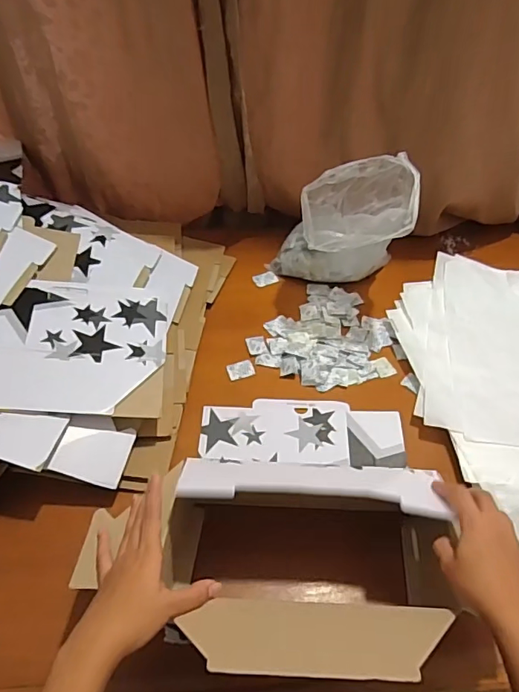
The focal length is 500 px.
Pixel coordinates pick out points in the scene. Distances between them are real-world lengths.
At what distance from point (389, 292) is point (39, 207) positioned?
1.973 ft

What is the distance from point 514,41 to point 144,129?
547 mm

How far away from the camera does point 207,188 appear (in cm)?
90.8

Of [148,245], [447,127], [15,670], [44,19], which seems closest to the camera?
[15,670]

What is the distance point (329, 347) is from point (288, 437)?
0.555ft

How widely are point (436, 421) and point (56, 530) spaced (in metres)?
0.51

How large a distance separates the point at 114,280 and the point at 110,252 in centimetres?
6.8

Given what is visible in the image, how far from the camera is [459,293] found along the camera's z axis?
0.84m

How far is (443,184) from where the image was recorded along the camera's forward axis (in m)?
0.84

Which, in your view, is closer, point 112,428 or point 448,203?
point 112,428

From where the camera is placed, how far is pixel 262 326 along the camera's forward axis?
2.686 feet

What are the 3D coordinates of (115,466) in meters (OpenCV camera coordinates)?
(-0.178, 0.148, 0.616)

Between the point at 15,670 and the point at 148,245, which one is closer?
the point at 15,670

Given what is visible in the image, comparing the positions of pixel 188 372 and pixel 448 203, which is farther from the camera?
pixel 448 203

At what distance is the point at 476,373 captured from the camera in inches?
29.34

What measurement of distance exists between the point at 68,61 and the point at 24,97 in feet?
0.36

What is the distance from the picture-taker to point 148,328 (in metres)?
0.69

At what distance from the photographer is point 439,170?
82.2 cm

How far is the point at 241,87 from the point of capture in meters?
0.72

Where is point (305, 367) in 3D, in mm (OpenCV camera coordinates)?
(69, 32, 750)

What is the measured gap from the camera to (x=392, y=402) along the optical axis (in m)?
0.73

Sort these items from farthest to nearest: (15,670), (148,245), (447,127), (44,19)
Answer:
(148,245) → (447,127) → (44,19) → (15,670)

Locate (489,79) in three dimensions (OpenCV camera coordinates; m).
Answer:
(0.318, -0.369, 0.689)
